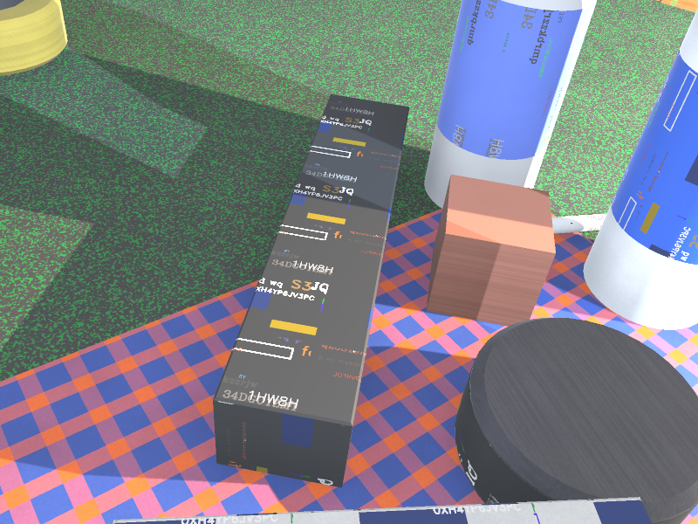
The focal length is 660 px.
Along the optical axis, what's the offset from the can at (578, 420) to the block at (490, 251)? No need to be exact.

approx. 5 centimeters

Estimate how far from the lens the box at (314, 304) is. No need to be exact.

approx. 24 centimeters

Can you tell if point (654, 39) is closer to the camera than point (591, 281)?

no

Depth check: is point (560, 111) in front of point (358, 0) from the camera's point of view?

yes

